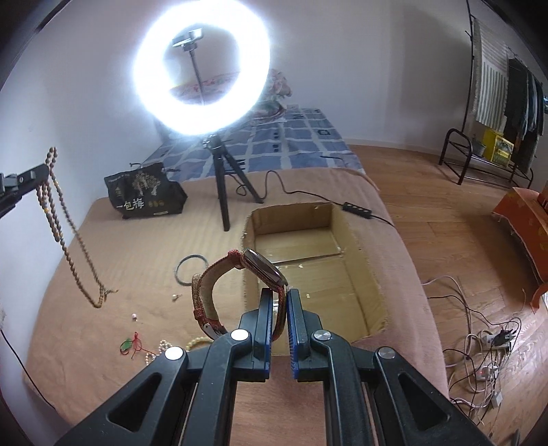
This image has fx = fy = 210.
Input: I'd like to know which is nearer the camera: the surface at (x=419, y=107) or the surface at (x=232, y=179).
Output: Looks like the surface at (x=232, y=179).
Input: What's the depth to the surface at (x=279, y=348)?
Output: 26.7cm from the camera.
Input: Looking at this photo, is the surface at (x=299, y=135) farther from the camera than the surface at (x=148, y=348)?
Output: yes
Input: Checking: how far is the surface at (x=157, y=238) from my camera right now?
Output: 45.1cm or so.
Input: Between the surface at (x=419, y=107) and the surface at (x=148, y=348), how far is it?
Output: Estimated: 214.9cm.
